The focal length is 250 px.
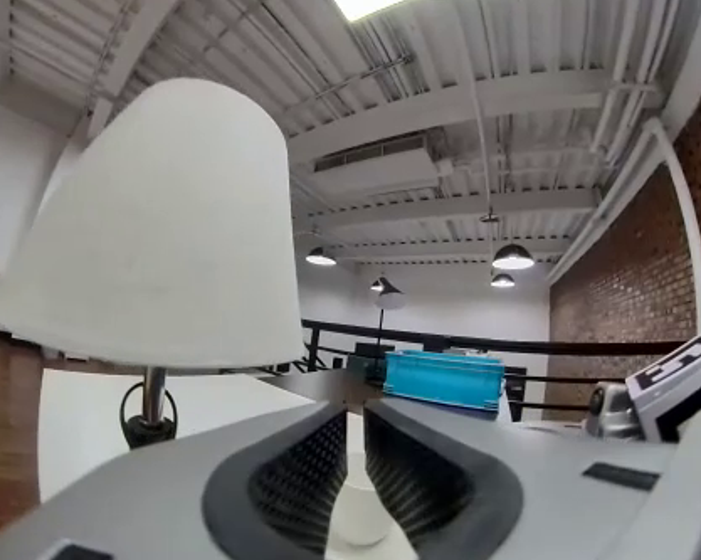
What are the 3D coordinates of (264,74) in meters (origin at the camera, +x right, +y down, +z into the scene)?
(-0.732, -1.753, 1.733)

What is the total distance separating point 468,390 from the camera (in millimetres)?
746

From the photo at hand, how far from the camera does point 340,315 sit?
5.175 meters

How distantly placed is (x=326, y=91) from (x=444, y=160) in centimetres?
130.6

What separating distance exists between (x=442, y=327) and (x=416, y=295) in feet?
2.879

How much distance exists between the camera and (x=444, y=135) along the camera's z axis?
221.8 cm

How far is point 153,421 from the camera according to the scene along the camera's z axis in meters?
0.135

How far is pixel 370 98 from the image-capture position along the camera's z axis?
1.943m

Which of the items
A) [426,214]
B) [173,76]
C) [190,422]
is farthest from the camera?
[426,214]

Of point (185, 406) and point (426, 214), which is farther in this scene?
point (426, 214)

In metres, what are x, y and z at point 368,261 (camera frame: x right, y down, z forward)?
(0.397, -0.395, 5.339)

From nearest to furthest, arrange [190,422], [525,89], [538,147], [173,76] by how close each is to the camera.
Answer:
[190,422] → [525,89] → [173,76] → [538,147]

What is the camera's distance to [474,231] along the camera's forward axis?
13.920 ft

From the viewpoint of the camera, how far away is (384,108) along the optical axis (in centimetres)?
195.7

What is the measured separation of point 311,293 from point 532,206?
4.272 metres

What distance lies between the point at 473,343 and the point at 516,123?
6.760 ft

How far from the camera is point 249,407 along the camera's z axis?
0.493 metres

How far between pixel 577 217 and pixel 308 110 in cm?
419.4

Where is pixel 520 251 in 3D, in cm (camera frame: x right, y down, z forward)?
(197.1, -32.4, 261.5)

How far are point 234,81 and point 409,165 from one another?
185.6cm

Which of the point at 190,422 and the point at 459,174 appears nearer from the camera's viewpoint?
the point at 190,422

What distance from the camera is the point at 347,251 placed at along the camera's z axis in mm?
5461

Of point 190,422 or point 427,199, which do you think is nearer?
point 190,422
